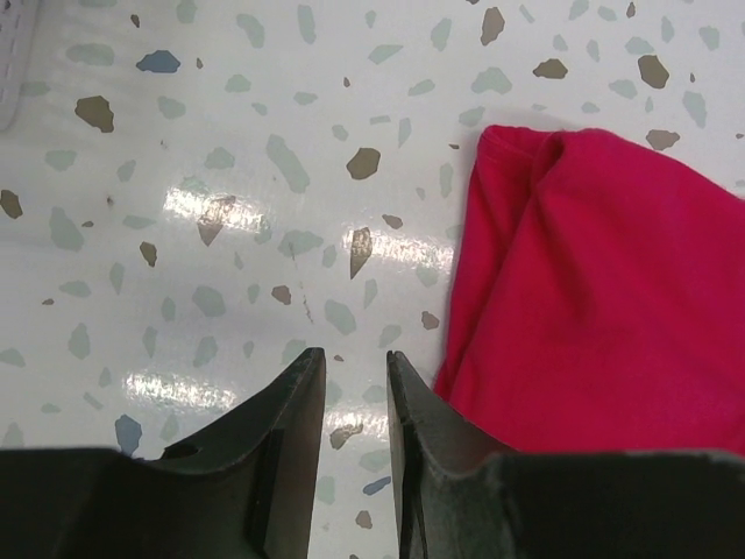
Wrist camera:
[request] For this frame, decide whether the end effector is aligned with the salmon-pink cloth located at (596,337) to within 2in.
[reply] no
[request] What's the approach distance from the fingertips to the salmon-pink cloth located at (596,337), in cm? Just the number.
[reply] 5.5
